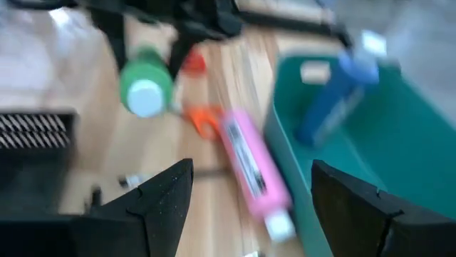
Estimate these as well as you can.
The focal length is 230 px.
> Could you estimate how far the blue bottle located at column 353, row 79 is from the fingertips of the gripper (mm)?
211 mm.
